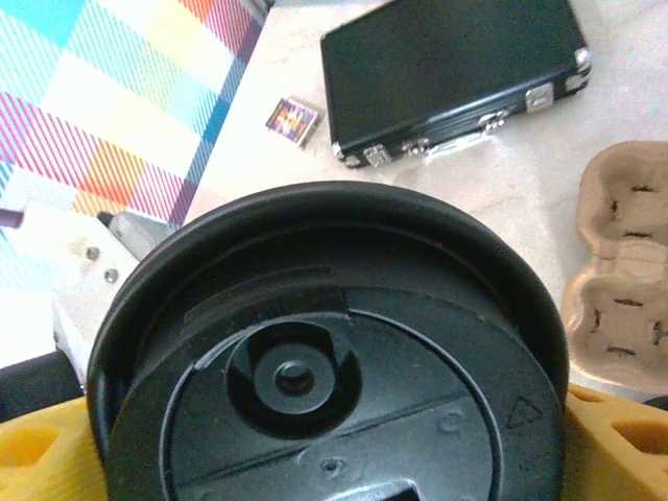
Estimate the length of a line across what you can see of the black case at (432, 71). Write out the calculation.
True span: about 29.9 cm
Opposite edges: (326, 96), (583, 37)
Apparent span = sqrt((583 - 326)^2 + (96 - 37)^2) = 264 px
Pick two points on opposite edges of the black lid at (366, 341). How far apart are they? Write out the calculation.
True span: about 7.7 cm
Opposite edges: (97, 341), (563, 341)
Apparent span = 563 - 97 = 466 px
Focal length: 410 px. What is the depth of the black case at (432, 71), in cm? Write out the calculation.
Depth = focal length * true span / apparent span = 410 * 29.9 / 264 = 46.4 cm
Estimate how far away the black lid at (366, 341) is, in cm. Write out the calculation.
Depth = focal length * true span / apparent span = 410 * 7.7 / 466 = 6.8 cm
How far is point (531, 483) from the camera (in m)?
0.068
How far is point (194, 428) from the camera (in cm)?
6.1
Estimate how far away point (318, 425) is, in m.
0.065
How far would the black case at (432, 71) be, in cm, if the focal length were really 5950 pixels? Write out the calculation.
Depth = focal length * true span / apparent span = 5950 * 29.9 / 264 = 673.9 cm
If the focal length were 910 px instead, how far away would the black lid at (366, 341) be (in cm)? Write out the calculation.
Depth = focal length * true span / apparent span = 910 * 7.7 / 466 = 15.0 cm
